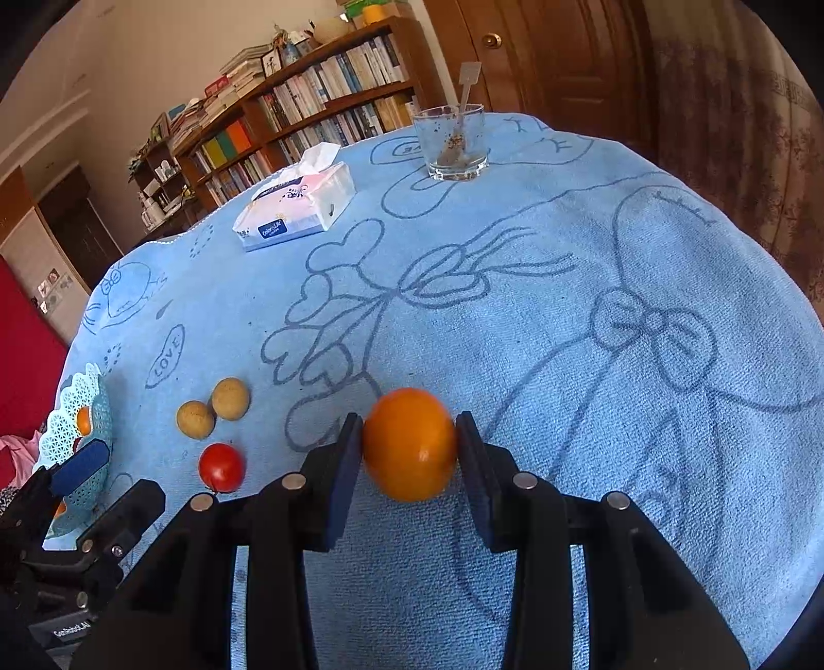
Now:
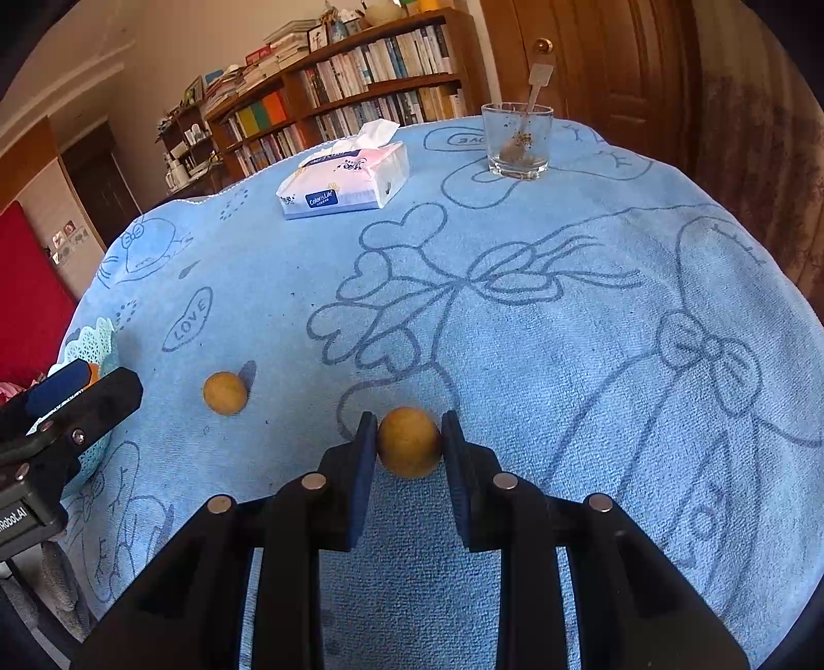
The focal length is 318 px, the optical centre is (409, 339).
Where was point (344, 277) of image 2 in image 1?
[292, 301]
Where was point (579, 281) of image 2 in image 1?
[508, 275]
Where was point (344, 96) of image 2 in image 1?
[303, 117]
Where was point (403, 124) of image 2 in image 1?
[364, 137]
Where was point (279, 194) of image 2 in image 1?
[235, 229]
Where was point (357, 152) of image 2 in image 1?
[299, 180]
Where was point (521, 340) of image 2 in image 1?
[445, 341]
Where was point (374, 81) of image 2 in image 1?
[330, 99]
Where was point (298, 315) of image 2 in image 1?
[254, 342]
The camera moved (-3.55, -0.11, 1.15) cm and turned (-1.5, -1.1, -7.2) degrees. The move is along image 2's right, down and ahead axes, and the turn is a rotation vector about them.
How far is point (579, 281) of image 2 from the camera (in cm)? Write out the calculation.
Same point in image 1: (508, 275)
Lens distortion: too large to triangulate
Depth ~ 17.2 cm
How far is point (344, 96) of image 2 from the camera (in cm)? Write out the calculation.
Same point in image 1: (303, 117)
Lens distortion: too large to triangulate
Depth ~ 106.4 cm
